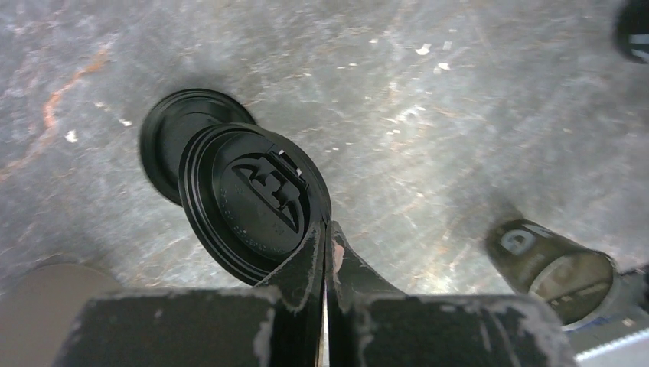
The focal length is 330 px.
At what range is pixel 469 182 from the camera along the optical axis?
0.351 meters

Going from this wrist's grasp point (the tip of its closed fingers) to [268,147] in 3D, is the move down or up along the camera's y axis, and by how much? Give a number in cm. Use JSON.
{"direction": "up", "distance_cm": 3.7}

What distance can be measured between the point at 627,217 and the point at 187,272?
516 mm

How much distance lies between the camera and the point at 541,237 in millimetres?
321

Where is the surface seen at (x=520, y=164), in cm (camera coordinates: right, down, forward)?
(20.3, -2.1, 35.1)

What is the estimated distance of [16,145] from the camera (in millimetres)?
278

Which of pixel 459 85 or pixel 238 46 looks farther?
pixel 459 85

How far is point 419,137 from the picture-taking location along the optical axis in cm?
32.5

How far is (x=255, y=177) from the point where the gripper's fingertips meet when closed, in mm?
49

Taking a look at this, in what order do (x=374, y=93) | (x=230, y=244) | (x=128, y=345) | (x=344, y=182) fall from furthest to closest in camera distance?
(x=344, y=182), (x=374, y=93), (x=230, y=244), (x=128, y=345)

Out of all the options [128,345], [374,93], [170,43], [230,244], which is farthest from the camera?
[374,93]

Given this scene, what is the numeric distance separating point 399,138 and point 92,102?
27.2 centimetres

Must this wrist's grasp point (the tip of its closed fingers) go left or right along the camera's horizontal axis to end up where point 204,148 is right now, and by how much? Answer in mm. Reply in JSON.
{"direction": "left", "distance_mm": 63}

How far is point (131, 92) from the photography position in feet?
0.903

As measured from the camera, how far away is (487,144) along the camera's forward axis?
0.337m

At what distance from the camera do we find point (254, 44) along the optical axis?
0.275m

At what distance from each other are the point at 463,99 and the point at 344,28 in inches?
5.19

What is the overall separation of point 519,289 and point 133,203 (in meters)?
0.377

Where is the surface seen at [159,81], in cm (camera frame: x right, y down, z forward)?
(-14.2, -8.6, 27.5)

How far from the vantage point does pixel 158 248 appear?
329 millimetres

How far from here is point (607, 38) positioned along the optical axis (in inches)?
12.36

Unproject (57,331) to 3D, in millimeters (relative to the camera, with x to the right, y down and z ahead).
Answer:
(-219, 118, 264)

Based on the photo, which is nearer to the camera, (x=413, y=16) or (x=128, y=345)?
(x=128, y=345)

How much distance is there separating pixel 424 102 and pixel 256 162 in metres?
0.202

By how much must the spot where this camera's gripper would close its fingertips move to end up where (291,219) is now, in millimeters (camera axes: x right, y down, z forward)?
(-18, 0, 25)

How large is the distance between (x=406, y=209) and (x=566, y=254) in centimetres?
14.5

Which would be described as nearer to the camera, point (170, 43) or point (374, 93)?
point (170, 43)
